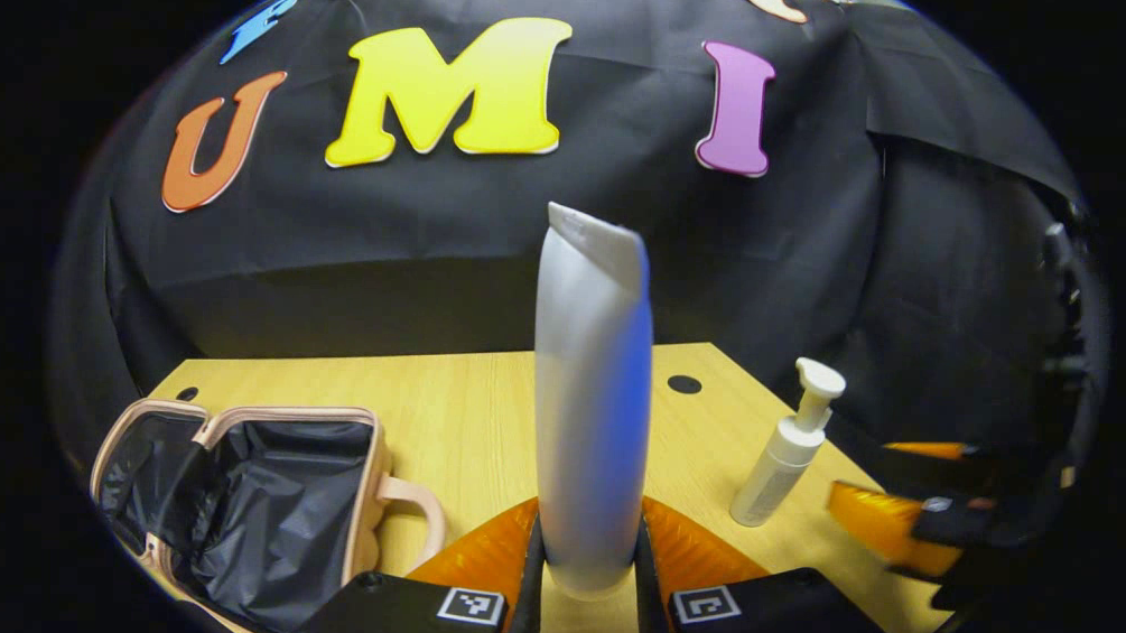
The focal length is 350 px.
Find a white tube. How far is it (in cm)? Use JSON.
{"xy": [594, 307], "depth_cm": 7.6}
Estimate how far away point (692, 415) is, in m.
0.429
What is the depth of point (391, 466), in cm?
30.1
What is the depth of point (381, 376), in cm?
44.7
